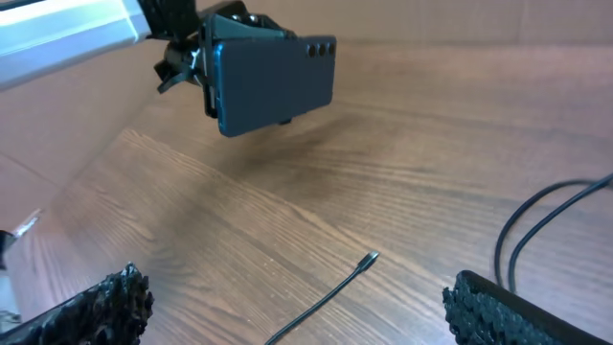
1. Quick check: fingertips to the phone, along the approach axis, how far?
Around 215 mm.
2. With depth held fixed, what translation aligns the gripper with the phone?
28 mm to the left / 36 mm up.
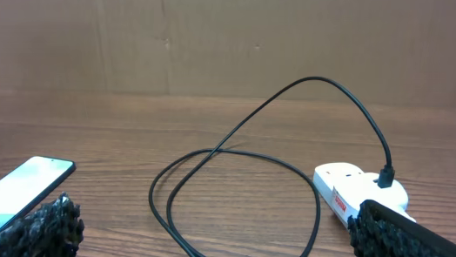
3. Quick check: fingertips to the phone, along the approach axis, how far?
Around 201 mm.
